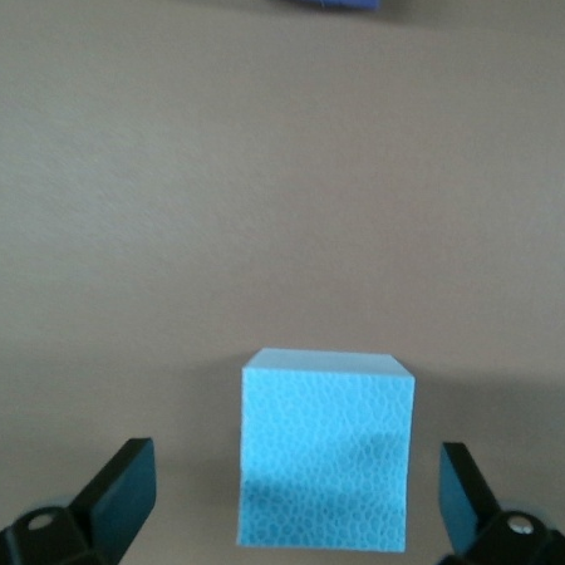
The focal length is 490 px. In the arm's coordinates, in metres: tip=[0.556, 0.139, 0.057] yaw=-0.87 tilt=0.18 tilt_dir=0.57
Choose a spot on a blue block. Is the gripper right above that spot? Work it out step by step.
Blue block: pixel (325, 425)
Going straight down, the gripper lands at: (301, 452)
Gap right in the image ≈ 0.009 m
Gap up in the image ≈ 0.009 m
Image right, in the arm's axes = (cos(yaw), sin(yaw)) = (cos(-0.87), sin(-0.87)) = (0.645, -0.764)
Image up, in the arm's axes = (-sin(yaw), cos(yaw)) = (0.764, 0.645)
Move = gap right · image right + gap up · image up = 0.009 · (0.645, -0.764) + 0.009 · (0.764, 0.645) = (0.013, -0.001) m
Goal = tip + move = (0.556, 0.139) + (0.013, -0.001) = (0.569, 0.138) m
Length of the move = √(0.013² + (-0.001)²) = 0.013 m
Lined up (within 0.02 m)? 0.013 < 0.02, so yes
